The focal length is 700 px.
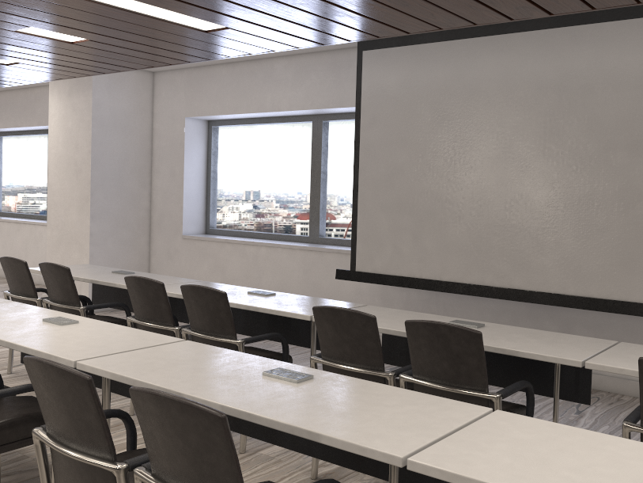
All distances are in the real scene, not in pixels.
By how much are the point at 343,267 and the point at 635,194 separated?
10.1 ft

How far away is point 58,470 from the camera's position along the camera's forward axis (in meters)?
2.39

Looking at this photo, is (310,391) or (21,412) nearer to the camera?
(310,391)

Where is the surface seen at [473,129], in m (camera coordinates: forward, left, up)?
(5.45, -1.19, 0.88)

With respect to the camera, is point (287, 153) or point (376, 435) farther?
point (287, 153)

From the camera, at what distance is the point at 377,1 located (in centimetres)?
356

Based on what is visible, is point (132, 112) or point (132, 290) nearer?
point (132, 290)

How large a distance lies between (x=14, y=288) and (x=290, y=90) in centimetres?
347

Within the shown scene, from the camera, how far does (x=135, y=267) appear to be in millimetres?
8773

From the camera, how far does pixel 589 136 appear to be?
4.90 meters

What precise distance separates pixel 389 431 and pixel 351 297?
493 cm

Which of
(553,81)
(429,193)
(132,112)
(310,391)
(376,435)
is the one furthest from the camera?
(132,112)

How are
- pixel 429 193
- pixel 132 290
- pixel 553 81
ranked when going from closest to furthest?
pixel 132 290, pixel 553 81, pixel 429 193

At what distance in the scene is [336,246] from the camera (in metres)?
7.41

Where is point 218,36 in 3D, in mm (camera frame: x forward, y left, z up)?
(4502, 664, 1320)

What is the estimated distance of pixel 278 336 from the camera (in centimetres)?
417

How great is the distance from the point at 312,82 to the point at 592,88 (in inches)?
124

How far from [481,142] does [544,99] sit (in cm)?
58

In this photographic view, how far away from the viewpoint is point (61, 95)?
27.9 feet

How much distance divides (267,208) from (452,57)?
3.36m

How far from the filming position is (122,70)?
5900 millimetres

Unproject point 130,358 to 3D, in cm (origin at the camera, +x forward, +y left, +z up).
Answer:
(289, 78, -47)

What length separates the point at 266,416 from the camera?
2198mm
